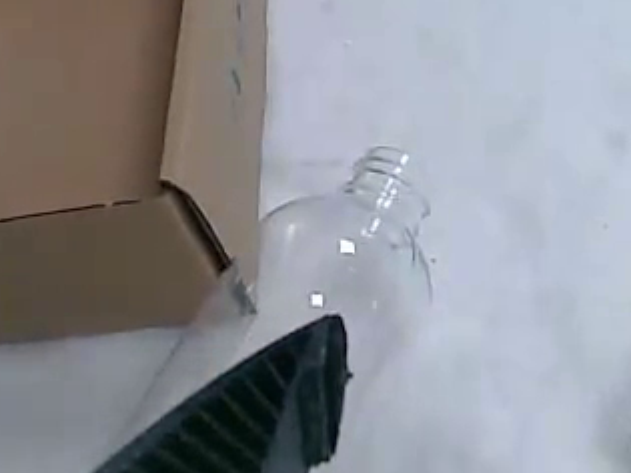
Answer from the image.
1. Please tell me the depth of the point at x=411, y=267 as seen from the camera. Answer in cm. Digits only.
22
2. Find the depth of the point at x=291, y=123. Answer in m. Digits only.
0.25
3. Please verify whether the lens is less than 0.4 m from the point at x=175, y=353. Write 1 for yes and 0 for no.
1
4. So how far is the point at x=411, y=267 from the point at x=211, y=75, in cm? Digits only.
6
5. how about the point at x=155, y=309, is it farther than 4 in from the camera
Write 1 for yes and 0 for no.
1
